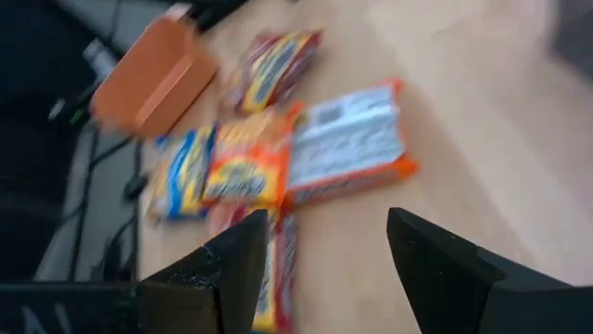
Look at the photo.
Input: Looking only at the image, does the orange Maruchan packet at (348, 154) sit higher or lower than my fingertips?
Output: The orange Maruchan packet at (348, 154) is higher in the image.
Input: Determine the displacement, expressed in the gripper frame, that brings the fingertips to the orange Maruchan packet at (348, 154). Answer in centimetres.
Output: In the end effector's own frame, reaching the orange Maruchan packet at (348, 154) takes a move of 3.9 centimeters right, 3.2 centimeters down and 18.1 centimeters forward.
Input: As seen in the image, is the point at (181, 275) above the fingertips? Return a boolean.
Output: False.
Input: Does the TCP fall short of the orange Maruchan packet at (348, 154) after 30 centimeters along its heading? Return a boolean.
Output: false
